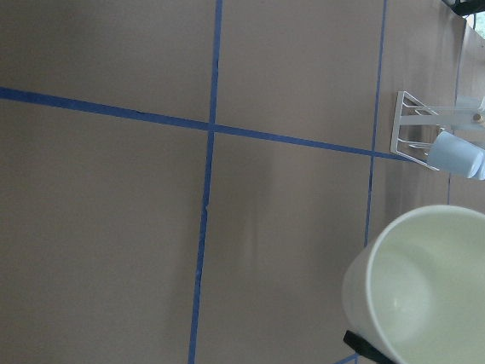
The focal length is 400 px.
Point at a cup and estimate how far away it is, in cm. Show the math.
Position in the image: (452, 154)
Endpoints: (448, 172), (463, 140)
Size in the image = √((463 - 448)² + (172 - 140)²) = 35 px
True size ≈ 7.0 cm
Depth = focal length · true size / size in the image = 400 · 7.0 / 35 = 80.0 cm
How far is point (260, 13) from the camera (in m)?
0.557
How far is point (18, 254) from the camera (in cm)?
36.4
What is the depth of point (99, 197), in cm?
41.3
